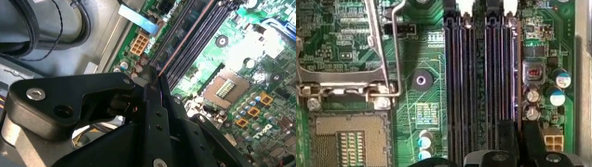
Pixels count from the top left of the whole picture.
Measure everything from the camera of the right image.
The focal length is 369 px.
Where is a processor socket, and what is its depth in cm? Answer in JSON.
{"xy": [349, 154], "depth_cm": 19.3}
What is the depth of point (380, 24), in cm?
18.2
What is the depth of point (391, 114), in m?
0.19
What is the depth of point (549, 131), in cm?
18.9
